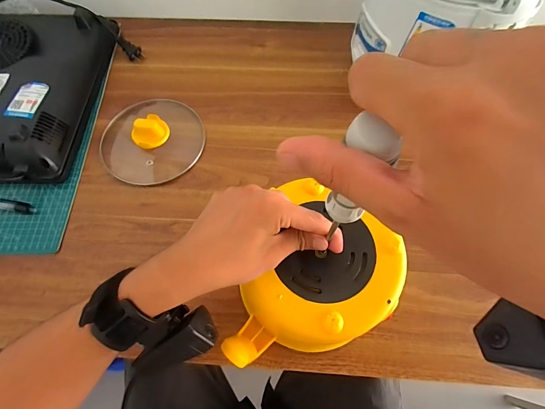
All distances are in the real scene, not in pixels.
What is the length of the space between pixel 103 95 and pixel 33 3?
0.256 meters

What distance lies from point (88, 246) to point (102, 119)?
217 millimetres

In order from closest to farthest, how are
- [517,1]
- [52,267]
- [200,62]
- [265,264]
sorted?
[265,264] → [517,1] → [52,267] → [200,62]

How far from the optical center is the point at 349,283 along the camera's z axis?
11.15 inches

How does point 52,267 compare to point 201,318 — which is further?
point 52,267

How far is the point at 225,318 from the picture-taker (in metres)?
0.374

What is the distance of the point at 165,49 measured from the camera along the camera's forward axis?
58.0 centimetres

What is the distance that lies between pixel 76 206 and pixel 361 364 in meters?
0.428

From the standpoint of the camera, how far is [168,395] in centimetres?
46.7

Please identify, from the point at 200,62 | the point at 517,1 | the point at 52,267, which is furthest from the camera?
the point at 200,62

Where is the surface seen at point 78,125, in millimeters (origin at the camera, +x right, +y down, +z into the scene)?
(-305, -124, 479)

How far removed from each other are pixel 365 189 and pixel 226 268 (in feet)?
0.441

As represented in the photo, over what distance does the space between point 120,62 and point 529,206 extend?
2.069ft

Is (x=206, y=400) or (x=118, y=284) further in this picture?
(x=206, y=400)

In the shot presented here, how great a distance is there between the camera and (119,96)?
1.726 ft

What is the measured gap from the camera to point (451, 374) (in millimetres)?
359

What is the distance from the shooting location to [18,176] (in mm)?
426

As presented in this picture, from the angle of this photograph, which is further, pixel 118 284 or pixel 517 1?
pixel 517 1

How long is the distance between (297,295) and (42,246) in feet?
1.180

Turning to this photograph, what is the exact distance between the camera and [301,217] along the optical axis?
0.808 feet

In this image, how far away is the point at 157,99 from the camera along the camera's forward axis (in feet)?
1.697

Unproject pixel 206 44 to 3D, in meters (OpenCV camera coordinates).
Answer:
(-0.127, -0.306, 0.597)

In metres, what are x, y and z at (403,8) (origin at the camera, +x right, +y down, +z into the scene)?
(0.154, -0.232, 0.378)
